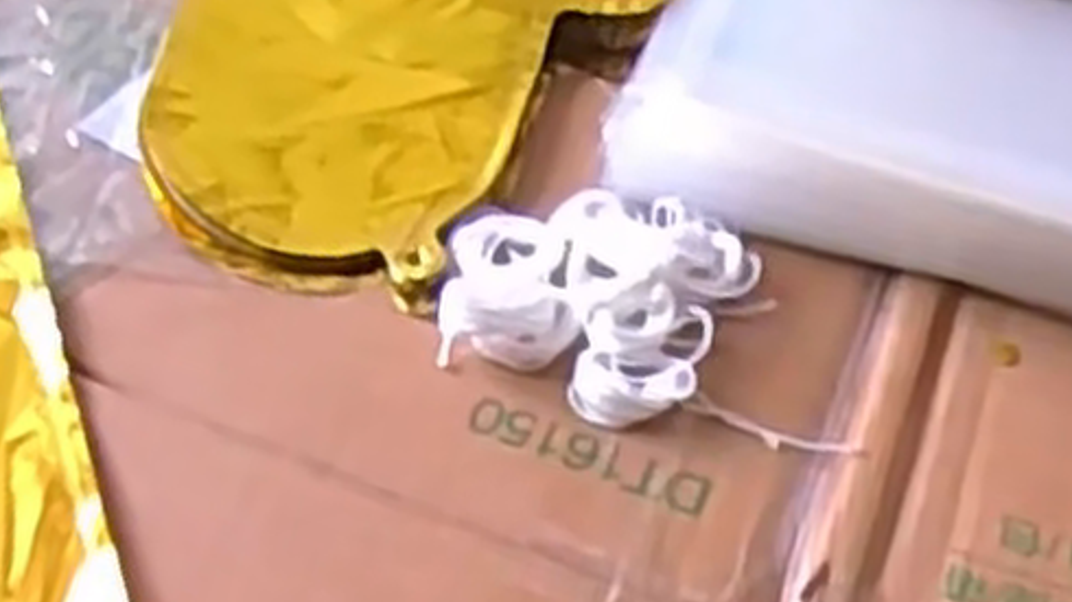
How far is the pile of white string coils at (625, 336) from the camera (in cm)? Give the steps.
Endpoints: (451, 235), (856, 451)
Real size ≈ 12.5 cm
Apparent size = √((856 − 451)² + (451 − 235)²) = 459 px
Focal length ≈ 1750 px
Depth = focal length × real size / apparent size = 1750 × 12.5 / 459 = 47.7 cm
